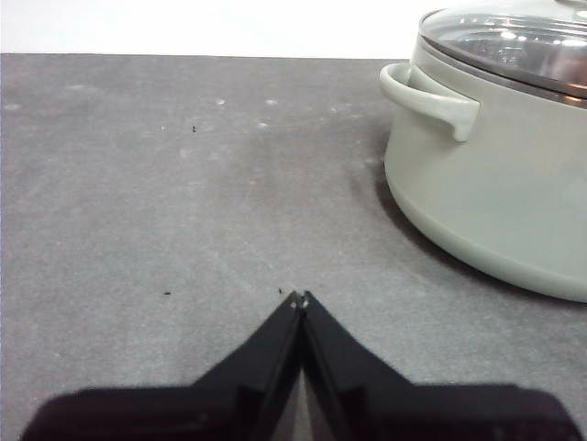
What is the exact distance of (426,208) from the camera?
28.6 centimetres

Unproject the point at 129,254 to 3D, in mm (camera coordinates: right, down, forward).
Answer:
(-118, 23, 290)

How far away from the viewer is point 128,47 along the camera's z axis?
2.168 ft

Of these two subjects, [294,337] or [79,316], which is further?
[79,316]

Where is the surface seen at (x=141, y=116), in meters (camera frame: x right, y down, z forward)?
(-0.180, -0.119, 0.474)

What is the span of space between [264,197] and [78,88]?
1.103ft

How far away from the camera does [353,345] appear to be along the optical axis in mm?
94

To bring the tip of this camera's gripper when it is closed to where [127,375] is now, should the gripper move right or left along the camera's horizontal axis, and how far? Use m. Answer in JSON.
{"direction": "left", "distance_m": 0.090}

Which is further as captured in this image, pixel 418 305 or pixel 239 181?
pixel 239 181

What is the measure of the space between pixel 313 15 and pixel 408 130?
468 mm

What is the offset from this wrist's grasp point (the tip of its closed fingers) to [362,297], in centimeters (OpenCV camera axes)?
(4.1, 2.3, 14.0)

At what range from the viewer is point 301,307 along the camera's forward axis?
0.387 feet

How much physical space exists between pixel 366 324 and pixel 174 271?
13.1cm

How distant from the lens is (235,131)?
1.505 ft

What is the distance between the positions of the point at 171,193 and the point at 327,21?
1.539 ft

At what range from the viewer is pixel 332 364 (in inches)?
3.38

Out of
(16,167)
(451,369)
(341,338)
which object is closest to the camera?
(341,338)

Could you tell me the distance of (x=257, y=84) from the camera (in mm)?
584

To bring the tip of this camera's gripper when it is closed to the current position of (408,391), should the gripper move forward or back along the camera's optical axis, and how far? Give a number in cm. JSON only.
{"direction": "back", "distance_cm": 7.7}

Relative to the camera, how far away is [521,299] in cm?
28.0

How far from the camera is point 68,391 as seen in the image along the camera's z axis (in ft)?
0.687

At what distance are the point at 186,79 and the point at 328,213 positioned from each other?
0.356 m

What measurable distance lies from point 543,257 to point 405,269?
0.086 meters

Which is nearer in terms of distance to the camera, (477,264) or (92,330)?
(92,330)

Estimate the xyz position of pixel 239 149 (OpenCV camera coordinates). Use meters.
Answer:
(-0.062, -0.074, 0.427)

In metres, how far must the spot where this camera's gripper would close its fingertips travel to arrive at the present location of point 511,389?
0.081

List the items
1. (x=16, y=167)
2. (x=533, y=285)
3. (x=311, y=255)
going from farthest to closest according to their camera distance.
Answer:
1. (x=16, y=167)
2. (x=311, y=255)
3. (x=533, y=285)
